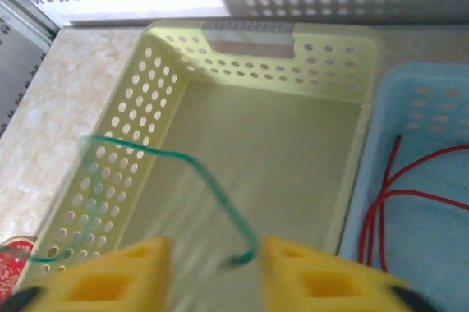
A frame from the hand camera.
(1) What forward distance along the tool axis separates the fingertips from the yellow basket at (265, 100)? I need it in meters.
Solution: Estimated 0.230 m.
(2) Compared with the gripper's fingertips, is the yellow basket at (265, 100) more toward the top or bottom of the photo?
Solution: The yellow basket at (265, 100) is nearer the top of the photo than the gripper's fingertips.
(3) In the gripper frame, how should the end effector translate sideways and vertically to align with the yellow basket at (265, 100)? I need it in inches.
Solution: You'd move 2.0 in right and 1.5 in down.
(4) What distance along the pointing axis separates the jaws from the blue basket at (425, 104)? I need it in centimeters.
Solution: Looks like 12.7 cm.
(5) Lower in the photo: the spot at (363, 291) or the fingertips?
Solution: In the photo, the spot at (363, 291) appears lower than the fingertips.
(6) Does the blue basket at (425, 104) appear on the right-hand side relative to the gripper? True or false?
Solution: True.
